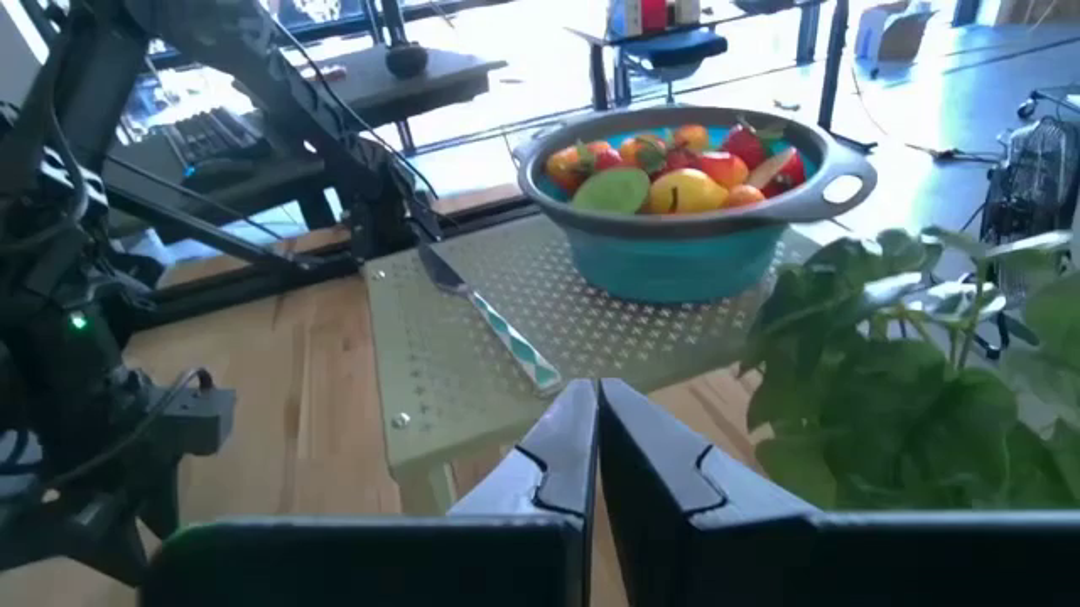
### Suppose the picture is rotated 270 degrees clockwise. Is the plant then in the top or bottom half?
top

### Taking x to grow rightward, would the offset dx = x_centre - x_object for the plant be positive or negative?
negative

